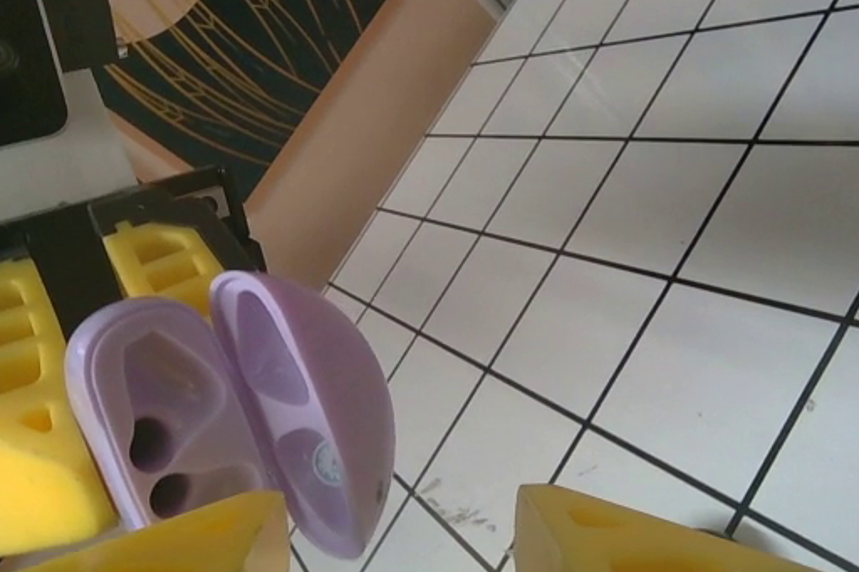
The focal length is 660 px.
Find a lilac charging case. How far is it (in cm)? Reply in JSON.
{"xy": [195, 413], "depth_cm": 10.0}
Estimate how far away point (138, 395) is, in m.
0.098
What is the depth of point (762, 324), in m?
0.336
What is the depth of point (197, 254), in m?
0.145
